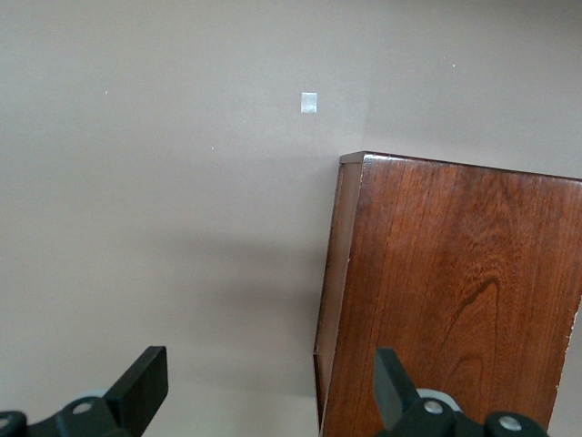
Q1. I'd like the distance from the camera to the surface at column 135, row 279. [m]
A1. 0.585

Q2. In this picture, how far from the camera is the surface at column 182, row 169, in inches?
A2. 21.9

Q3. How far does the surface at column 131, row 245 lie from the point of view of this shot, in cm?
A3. 57.6

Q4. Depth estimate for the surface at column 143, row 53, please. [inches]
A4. 20.8

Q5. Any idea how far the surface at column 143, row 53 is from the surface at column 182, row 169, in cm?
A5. 18.2

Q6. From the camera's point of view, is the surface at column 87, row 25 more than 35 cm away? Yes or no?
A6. Yes.

